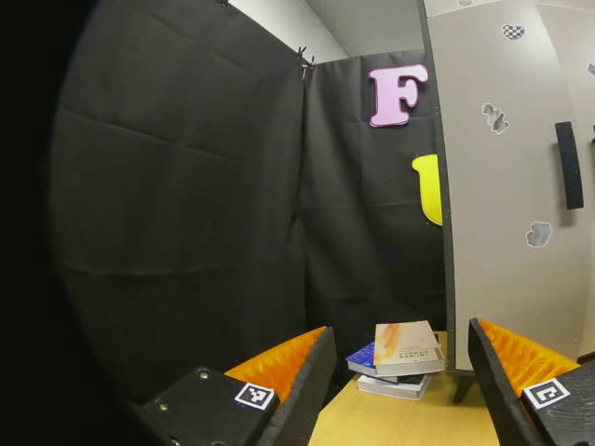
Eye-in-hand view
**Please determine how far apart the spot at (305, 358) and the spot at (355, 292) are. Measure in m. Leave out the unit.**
1.27

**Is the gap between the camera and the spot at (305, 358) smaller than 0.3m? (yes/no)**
Yes.

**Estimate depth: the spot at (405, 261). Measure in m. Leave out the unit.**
1.22

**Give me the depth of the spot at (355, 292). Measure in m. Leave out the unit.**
1.35

